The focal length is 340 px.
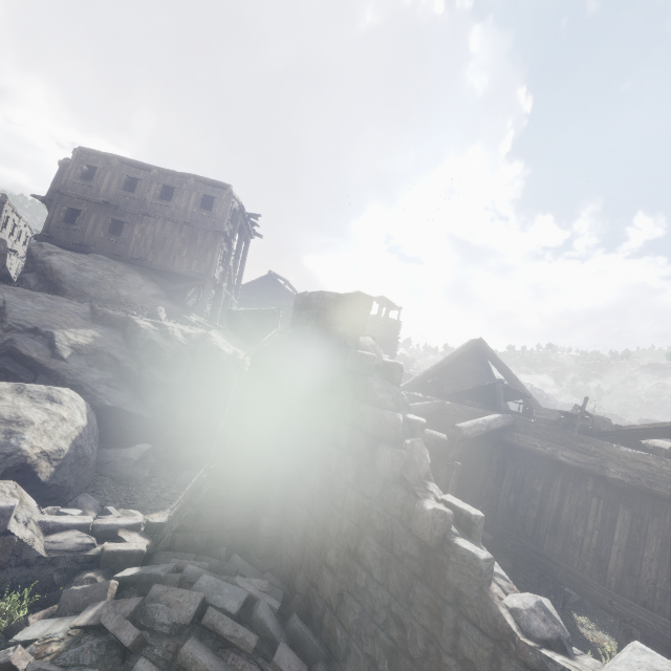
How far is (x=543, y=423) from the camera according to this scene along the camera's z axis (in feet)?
30.7

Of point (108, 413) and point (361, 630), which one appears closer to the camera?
point (361, 630)

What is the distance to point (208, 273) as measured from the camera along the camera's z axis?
63.8 ft

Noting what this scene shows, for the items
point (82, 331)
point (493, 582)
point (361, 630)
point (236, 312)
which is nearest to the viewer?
point (493, 582)

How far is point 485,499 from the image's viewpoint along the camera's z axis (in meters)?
9.18

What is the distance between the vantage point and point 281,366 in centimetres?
656

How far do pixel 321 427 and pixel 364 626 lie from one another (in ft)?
9.01

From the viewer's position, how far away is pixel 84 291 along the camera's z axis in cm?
1575

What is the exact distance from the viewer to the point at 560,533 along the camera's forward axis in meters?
7.79

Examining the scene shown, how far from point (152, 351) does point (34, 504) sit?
7.59m

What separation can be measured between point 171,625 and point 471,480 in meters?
8.24

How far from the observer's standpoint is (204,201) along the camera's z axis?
72.1ft

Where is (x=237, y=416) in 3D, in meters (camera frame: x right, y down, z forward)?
(-1.87, 1.55, 6.39)

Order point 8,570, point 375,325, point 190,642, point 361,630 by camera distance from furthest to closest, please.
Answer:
1. point 375,325
2. point 8,570
3. point 361,630
4. point 190,642

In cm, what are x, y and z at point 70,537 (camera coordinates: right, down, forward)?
(-399, 304, 505)

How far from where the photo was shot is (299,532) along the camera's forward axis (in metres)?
5.71

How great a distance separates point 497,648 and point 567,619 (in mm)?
9942

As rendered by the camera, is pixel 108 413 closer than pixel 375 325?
Yes

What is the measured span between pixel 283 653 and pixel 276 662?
7.2 inches

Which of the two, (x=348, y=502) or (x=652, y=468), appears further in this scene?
(x=652, y=468)

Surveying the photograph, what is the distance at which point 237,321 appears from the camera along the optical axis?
15.2m

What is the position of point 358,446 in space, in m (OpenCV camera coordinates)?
(0.34, 1.69, 5.12)

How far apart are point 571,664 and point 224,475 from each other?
5.11m
